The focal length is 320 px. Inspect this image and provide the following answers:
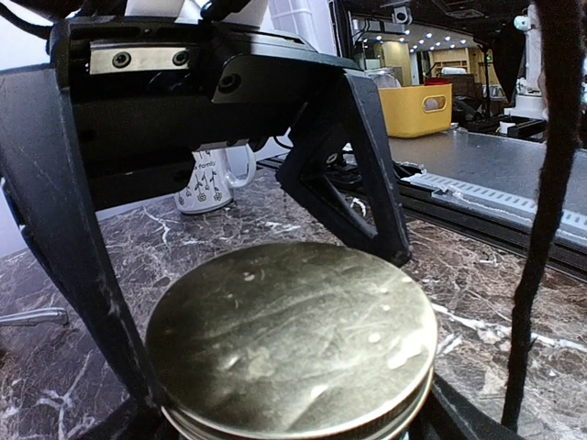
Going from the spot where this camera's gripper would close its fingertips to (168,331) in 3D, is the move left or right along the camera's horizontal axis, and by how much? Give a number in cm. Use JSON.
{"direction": "left", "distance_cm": 3.4}

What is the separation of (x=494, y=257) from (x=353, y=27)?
0.681 metres

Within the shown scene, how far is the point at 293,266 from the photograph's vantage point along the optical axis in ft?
0.339

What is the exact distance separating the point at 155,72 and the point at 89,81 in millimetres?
23

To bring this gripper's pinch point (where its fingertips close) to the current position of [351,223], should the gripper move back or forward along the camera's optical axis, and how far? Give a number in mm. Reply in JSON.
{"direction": "forward", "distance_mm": 37}

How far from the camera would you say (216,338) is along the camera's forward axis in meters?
0.075

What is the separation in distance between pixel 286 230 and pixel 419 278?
0.151m

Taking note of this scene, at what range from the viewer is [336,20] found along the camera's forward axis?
2.127ft

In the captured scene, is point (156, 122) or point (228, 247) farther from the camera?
point (228, 247)

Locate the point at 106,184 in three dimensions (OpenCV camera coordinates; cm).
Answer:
(-6.4, -1.3, 10.0)

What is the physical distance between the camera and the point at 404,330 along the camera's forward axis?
0.241 ft

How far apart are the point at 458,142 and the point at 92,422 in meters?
0.710

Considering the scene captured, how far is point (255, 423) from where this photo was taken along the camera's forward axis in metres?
0.052

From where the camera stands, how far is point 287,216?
357mm

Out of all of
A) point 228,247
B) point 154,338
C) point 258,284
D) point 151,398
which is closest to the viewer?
point 151,398

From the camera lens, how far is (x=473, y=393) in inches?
4.60

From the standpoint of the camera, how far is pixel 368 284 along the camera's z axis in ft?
0.304

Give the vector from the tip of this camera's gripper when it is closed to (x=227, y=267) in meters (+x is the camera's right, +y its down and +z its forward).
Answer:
(-0.022, -0.039, 0.011)

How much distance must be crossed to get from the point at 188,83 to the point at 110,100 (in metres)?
0.029

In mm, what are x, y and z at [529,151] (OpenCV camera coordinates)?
(458, -131, 460)

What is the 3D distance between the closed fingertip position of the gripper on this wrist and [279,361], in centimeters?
3.3

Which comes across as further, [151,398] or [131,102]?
[131,102]

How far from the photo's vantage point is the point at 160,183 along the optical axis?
117 mm

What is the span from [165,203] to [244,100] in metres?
0.419

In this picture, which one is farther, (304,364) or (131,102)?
(131,102)

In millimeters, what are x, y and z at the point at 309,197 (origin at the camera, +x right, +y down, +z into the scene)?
(11, -11, 142)

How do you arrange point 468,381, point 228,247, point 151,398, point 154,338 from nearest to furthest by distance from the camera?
point 151,398, point 154,338, point 468,381, point 228,247
